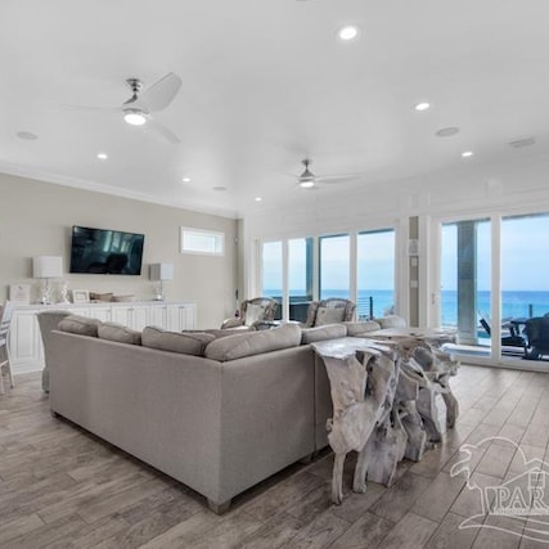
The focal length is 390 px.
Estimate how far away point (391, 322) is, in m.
3.676
